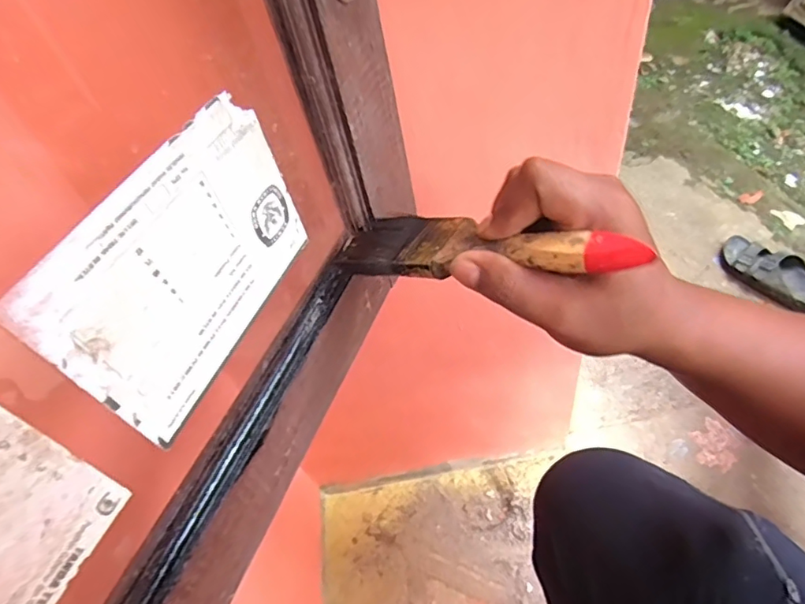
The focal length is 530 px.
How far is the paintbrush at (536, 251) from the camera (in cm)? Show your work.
Edges: (345, 245), (655, 255)
Real size across the line of sight ≈ 15.9 cm
Size in the image = sqrt((655 - 345)^2 + (255 - 245)^2) = 310 px
Distance from the camera = focal length * real size / size in the image = 530 * 15.9 / 310 = 27.2 cm
